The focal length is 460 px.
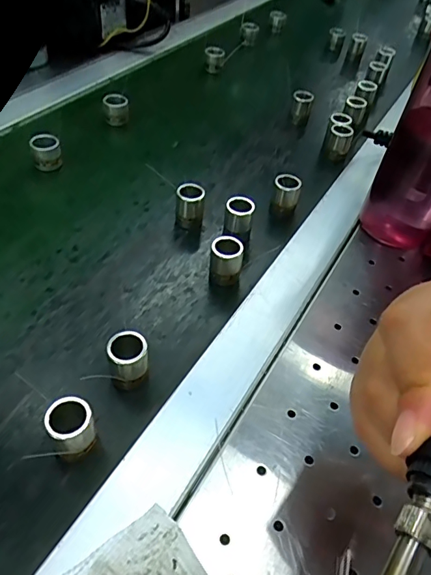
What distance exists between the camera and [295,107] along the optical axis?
576 mm

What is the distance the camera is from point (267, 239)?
400 millimetres

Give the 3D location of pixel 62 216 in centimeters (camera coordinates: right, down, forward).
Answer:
(-12.9, -6.0, 38.8)

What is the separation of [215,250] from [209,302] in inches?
1.54

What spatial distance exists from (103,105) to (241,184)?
0.17 metres

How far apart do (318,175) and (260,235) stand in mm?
150

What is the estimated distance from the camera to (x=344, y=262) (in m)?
0.38

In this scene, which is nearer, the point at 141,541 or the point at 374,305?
the point at 141,541

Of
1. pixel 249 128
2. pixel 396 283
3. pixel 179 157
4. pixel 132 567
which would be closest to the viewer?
pixel 132 567

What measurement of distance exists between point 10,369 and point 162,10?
22.85 inches

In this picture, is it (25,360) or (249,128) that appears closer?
(25,360)

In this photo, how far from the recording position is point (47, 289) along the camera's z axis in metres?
0.33

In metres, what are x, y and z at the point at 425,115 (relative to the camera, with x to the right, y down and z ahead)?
(0.172, -0.141, 0.377)

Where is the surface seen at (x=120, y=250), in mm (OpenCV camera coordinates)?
(-75, -30, 362)

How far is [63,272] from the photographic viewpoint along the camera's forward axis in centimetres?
34.0

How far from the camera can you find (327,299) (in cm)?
34.3

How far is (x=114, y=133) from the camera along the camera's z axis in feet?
1.64

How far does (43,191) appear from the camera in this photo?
41.2 centimetres

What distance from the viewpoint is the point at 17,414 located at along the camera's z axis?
262mm

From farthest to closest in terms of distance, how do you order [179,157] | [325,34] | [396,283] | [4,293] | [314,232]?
1. [325,34]
2. [179,157]
3. [314,232]
4. [396,283]
5. [4,293]

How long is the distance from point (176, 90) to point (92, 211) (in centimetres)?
34.6

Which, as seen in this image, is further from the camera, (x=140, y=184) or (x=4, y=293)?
(x=140, y=184)

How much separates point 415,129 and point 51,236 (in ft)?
0.99
